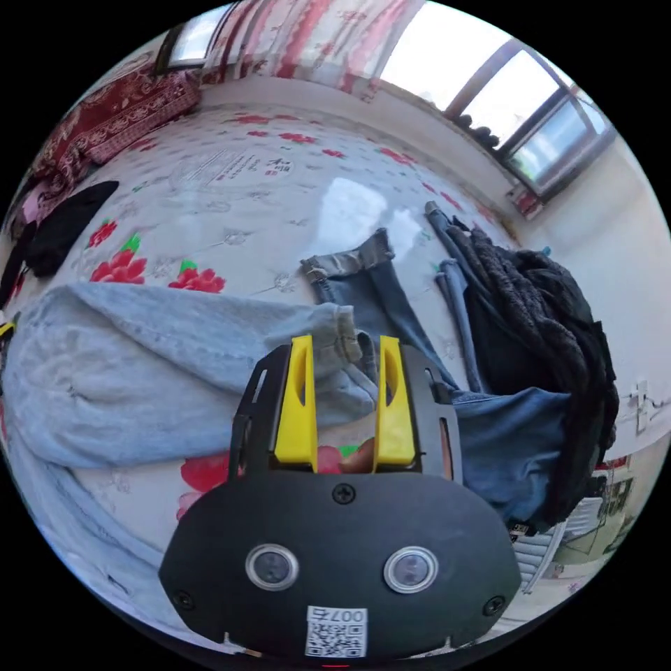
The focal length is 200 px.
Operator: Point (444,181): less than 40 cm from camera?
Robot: No
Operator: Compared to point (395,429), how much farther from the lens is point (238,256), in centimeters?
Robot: Around 16.8 cm, I think.
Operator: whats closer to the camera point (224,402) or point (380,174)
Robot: Point (224,402) is nearer the lens.
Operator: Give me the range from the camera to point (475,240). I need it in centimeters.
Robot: It's roughly 41.4 cm from the lens.
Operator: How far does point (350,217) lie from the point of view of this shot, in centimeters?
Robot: About 33.8 cm.
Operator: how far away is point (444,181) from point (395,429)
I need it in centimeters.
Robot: Straight line: 134.5 cm.
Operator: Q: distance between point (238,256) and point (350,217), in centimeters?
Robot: Around 23.1 cm, point to point.
